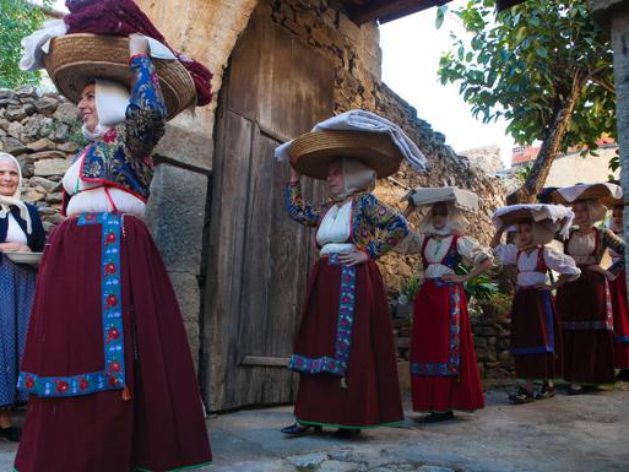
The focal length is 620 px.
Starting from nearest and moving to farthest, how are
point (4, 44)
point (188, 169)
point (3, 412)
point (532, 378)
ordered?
point (3, 412), point (188, 169), point (532, 378), point (4, 44)

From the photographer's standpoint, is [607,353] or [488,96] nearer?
[607,353]

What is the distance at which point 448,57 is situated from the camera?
8.51 m

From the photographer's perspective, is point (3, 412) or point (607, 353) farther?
point (607, 353)

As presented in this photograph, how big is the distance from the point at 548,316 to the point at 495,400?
100 centimetres

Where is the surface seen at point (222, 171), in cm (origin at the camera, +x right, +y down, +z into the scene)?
(-67, -48, 449)

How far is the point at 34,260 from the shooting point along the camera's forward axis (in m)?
3.22

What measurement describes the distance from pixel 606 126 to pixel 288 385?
6.03 meters

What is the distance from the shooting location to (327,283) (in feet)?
12.5

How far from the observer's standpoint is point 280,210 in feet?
16.7

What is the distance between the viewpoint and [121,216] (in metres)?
2.60

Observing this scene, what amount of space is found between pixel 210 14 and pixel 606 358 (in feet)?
16.2

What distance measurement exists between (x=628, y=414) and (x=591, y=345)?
48.9 inches

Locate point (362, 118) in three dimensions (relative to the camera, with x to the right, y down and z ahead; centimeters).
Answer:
(29, -72, 378)

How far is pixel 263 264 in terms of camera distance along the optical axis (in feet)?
15.9

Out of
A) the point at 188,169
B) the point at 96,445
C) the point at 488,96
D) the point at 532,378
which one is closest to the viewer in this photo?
the point at 96,445

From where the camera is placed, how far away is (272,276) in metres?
4.95

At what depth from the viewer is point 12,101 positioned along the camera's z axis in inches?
200

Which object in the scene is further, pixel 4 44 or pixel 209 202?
pixel 4 44

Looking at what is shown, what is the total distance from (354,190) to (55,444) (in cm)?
235

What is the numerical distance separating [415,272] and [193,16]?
4.42 m

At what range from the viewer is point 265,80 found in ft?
16.6

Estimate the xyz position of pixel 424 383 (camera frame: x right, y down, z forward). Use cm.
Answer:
(85, 113, 474)
